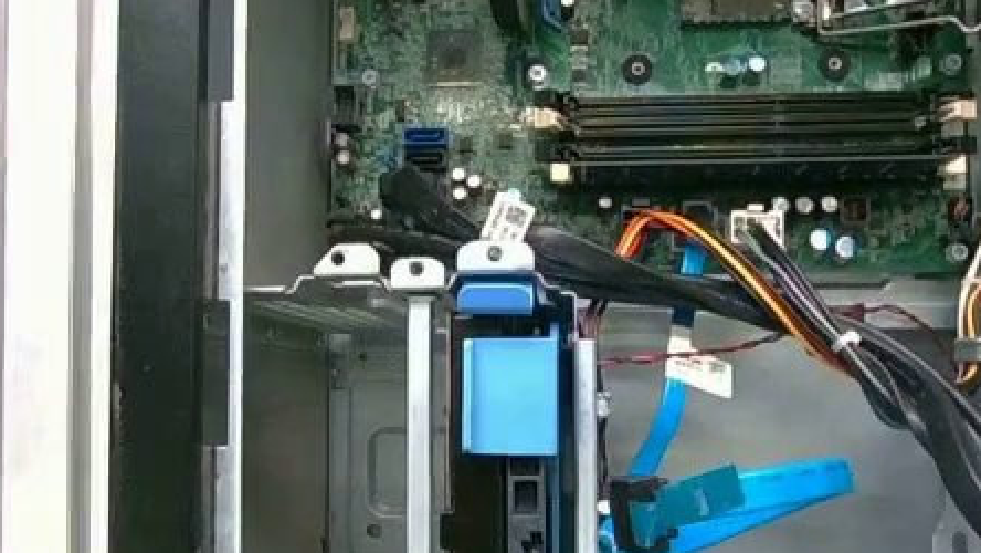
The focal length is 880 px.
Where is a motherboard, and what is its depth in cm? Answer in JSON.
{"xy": [584, 18], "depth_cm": 34.2}
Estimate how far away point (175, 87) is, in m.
0.189
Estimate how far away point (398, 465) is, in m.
0.353
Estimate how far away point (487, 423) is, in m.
0.196
